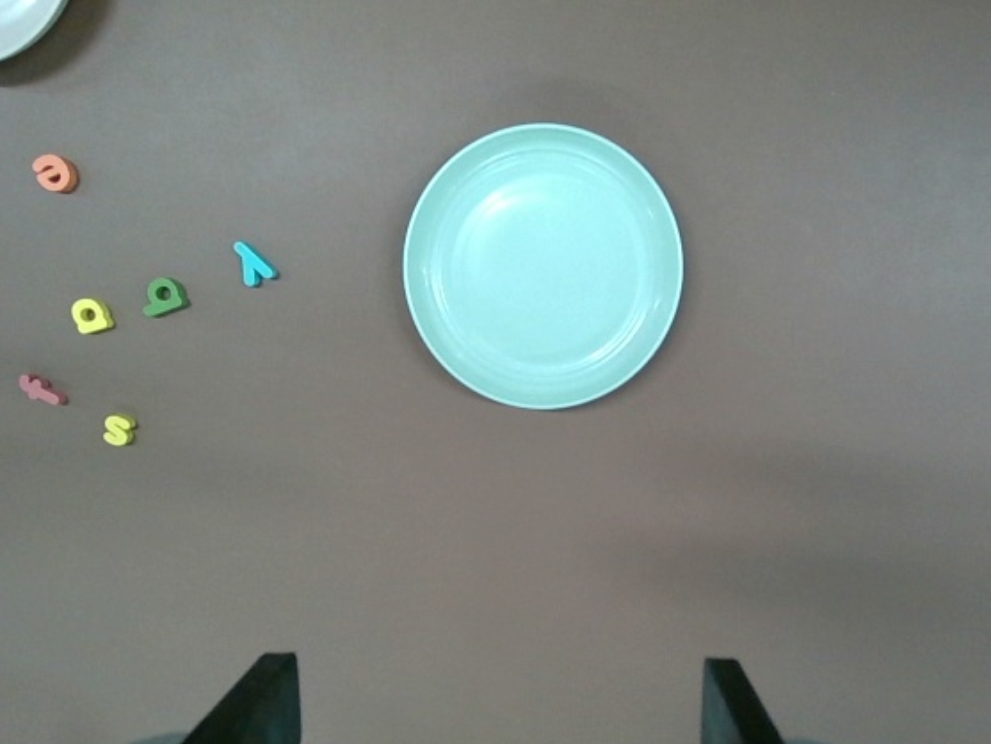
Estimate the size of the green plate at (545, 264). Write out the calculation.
Physical span ≈ 20.1 cm
Opposite edges: (479, 139), (606, 393)
Span in pixels = √((606 - 479)² + (393 - 139)²) = 284 px
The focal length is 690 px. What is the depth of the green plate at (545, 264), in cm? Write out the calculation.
Depth = focal length × physical span / span in pixels = 690 × 20.1 / 284 = 48.8 cm
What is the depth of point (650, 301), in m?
0.50
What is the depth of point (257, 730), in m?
0.13
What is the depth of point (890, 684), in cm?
58.3
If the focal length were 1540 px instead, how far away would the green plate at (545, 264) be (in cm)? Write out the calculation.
Depth = focal length × physical span / span in pixels = 1540 × 20.1 / 284 = 109.0 cm
